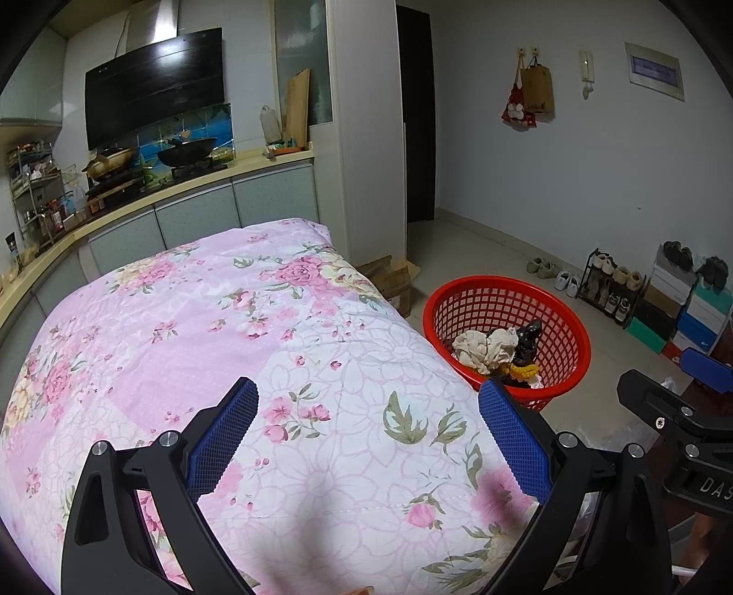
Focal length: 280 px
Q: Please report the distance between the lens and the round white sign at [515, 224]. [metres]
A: Not found.
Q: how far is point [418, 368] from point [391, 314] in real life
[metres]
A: 0.079
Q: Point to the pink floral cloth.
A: [206, 320]
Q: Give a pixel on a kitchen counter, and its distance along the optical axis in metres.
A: [193, 182], 0.924 metres
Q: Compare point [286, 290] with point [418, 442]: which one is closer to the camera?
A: point [418, 442]
